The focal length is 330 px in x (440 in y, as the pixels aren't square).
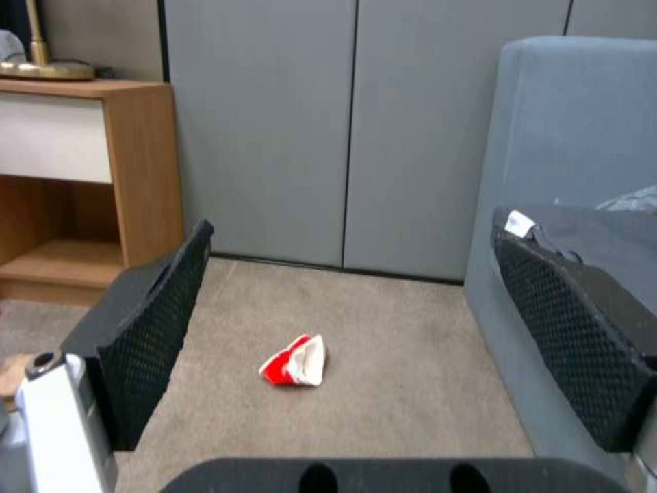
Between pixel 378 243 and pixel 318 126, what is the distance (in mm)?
328

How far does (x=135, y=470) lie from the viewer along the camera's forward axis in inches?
21.08

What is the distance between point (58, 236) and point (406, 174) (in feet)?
3.514

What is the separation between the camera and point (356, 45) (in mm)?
914

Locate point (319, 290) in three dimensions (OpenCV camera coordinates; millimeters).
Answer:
(-28, 97, 1002)

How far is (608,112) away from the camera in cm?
72.6

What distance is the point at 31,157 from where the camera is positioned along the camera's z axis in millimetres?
745

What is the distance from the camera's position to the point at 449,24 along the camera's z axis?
874 millimetres

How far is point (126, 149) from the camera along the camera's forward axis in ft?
2.584

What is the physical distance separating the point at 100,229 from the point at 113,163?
442mm

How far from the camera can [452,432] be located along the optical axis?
62.5 cm

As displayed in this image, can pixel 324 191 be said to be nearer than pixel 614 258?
No

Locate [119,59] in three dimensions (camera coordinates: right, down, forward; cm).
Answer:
(-61.0, -41.0, 97.1)

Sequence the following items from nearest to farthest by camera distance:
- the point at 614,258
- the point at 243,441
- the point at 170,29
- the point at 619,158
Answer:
the point at 614,258
the point at 243,441
the point at 619,158
the point at 170,29

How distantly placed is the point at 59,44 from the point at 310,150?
767mm

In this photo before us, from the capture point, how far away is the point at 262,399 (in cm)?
66.4

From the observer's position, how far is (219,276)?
1033 millimetres

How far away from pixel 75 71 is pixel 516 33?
1.119 metres

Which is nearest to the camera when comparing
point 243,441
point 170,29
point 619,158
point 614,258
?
point 614,258

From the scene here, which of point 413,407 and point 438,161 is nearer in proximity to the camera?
point 413,407

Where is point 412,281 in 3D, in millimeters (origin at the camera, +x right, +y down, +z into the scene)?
(269, 82, 1083)

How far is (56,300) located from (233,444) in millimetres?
642

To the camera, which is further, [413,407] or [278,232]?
[278,232]
